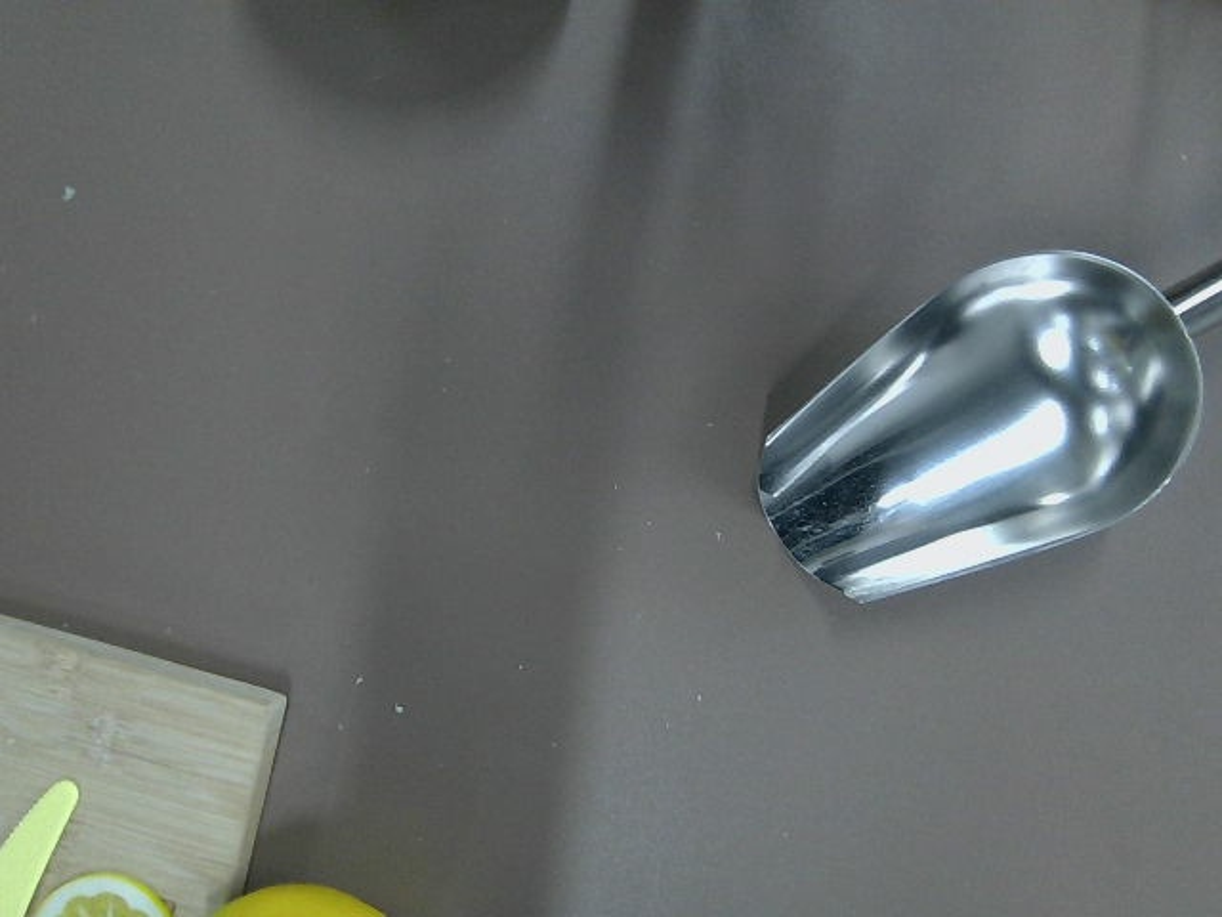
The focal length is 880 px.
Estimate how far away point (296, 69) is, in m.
0.349
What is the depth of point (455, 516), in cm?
34.6
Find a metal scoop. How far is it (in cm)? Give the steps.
Position in the image: (1024, 409)
Edge pixels: (958, 284), (1046, 547)
Size in the image = sqrt((1046 - 958)^2 + (547 - 284)^2) = 277 px
Actual size ≈ 9.6 cm
Depth = focal length * actual size / size in the image = 880 * 9.6 / 277 = 30.5 cm
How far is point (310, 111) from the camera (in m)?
0.348
